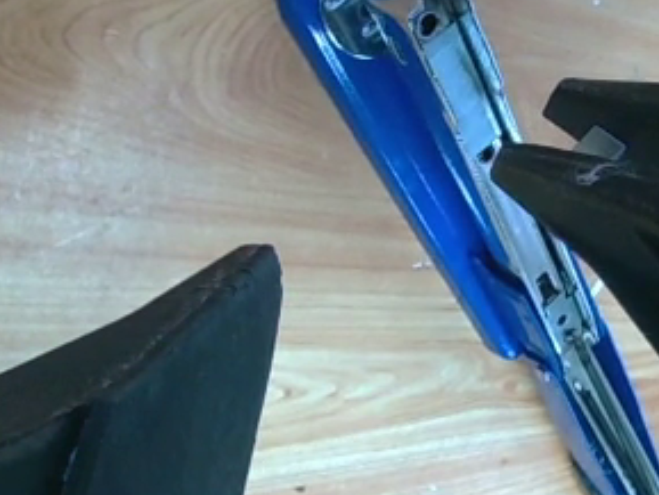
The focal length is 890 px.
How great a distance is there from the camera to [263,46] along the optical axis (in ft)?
0.658

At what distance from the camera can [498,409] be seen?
299 mm

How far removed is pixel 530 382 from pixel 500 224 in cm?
9.7

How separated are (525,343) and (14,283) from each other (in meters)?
0.143

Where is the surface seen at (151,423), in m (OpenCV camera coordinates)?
(-0.018, 0.018, 0.100)

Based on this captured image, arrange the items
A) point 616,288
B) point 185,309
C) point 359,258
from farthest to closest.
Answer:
point 359,258, point 616,288, point 185,309

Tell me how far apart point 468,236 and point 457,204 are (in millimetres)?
12

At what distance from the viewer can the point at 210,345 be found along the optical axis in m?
0.118

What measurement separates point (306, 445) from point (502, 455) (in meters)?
0.086

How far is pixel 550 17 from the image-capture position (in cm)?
24.0

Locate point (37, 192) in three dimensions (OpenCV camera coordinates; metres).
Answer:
(-0.058, -0.011, 0.190)

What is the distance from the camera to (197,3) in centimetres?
18.9

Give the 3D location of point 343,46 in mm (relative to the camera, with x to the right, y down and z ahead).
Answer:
(3, -45, 200)

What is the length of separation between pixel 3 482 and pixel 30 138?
4.87 inches

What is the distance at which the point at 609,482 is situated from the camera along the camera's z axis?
1.020 ft

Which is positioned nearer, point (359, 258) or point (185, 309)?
point (185, 309)

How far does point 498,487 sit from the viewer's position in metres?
0.317

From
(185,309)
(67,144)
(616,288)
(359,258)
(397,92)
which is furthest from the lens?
(359,258)

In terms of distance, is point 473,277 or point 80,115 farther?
point 473,277

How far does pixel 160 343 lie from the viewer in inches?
4.17

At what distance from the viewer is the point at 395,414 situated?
10.75 inches

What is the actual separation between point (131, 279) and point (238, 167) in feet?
0.112
